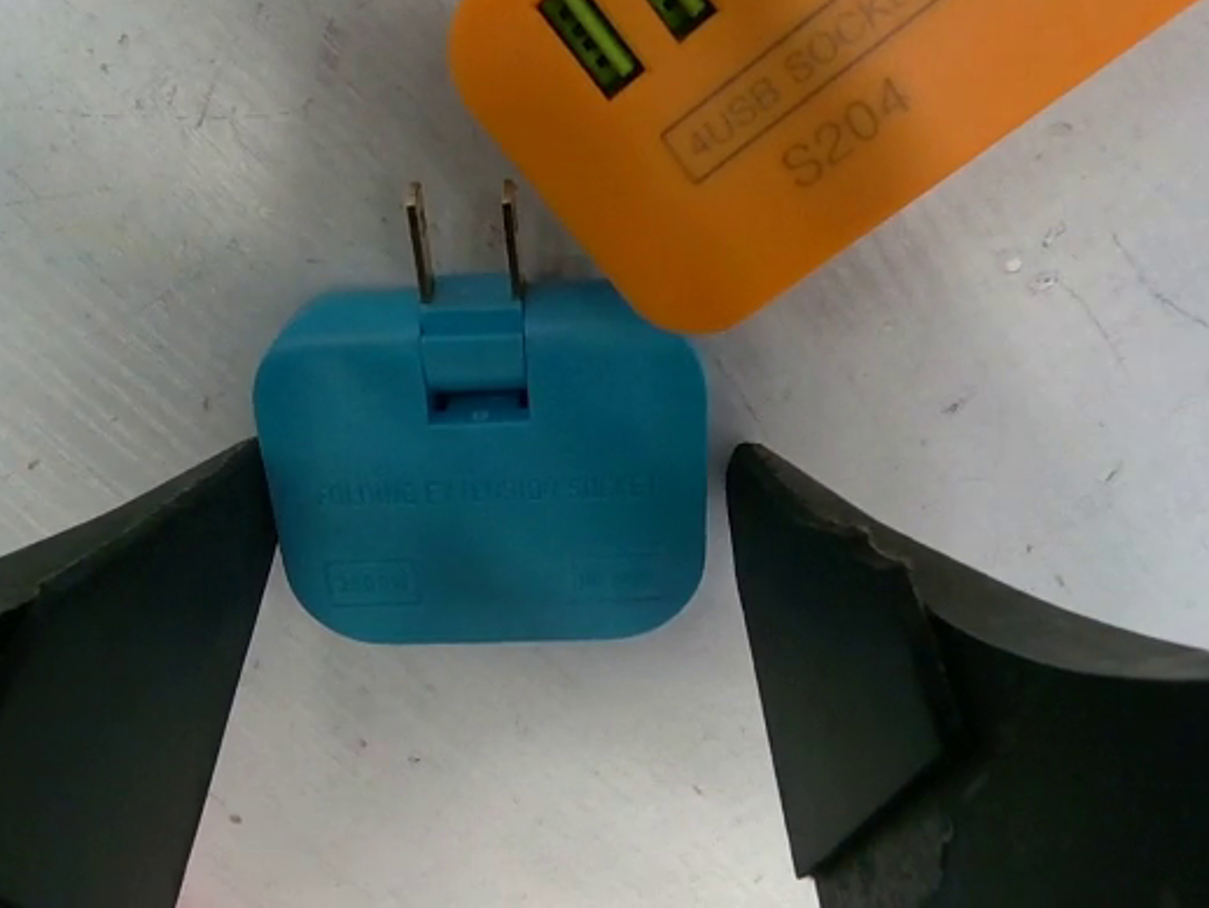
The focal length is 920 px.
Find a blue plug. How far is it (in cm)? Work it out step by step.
Location: (481, 465)
Opposite edges: (255, 414), (706, 414)
Size in the image = 706 - 255 = 451 px
Actual size: about 6.4 cm
Distance = focal length * actual size / size in the image = 920 * 6.4 / 451 = 13.1 cm
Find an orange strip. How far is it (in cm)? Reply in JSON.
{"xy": [797, 45], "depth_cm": 9.5}
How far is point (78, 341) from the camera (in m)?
0.144
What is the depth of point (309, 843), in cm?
18.8
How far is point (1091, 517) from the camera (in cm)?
15.2
